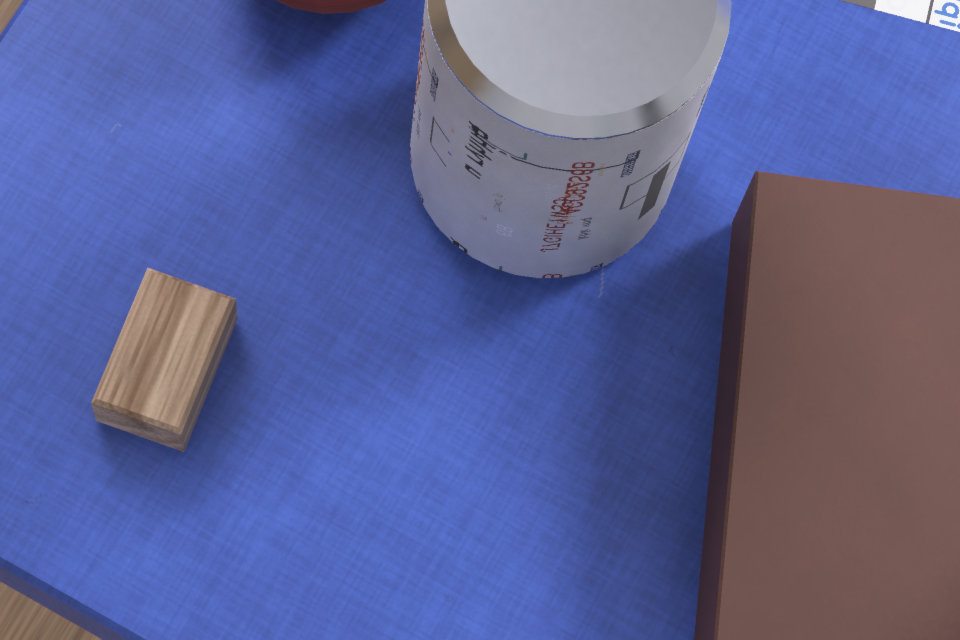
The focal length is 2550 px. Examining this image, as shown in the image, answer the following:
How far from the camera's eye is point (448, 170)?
0.662m

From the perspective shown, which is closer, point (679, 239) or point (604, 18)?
point (604, 18)

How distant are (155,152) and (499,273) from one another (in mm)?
102

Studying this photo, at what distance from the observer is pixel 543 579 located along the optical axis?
26.78 inches

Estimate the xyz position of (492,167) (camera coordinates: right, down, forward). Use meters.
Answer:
(0.003, -0.038, 0.637)

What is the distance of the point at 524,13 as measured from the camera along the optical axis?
0.611 metres

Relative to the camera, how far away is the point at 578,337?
702 mm

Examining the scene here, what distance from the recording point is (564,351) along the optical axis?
70.1cm

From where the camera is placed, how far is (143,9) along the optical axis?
0.724 m

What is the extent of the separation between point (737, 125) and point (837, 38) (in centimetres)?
4.1

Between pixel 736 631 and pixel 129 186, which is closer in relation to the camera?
pixel 736 631

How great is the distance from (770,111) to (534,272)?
0.286ft

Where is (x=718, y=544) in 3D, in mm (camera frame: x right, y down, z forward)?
(61, 57, 653)

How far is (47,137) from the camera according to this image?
0.710 m

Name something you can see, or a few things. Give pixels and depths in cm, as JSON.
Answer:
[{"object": "can", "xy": [557, 123], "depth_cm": 60.4}]

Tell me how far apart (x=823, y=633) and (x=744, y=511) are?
0.119ft

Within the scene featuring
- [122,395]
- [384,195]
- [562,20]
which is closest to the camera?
[562,20]

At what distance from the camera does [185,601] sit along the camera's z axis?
26.46 inches
